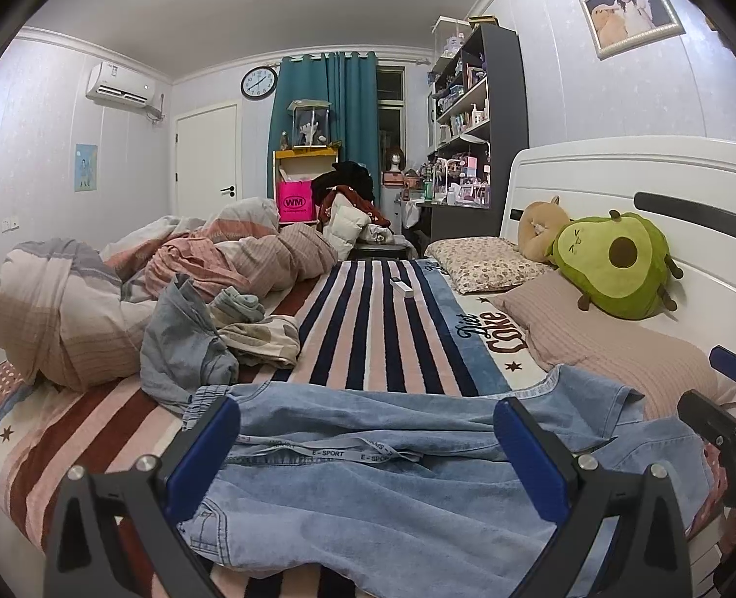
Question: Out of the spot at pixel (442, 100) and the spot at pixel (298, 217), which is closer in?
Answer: spot at pixel (442, 100)

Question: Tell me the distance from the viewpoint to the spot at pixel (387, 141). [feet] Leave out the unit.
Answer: 9.4

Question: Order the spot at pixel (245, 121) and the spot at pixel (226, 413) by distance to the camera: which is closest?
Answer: spot at pixel (226, 413)

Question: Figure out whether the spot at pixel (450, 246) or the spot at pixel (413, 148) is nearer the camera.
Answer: spot at pixel (450, 246)

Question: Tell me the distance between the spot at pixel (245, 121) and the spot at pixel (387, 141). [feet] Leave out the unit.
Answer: 5.2

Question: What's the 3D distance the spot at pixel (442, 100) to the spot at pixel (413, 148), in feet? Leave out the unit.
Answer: 2.4

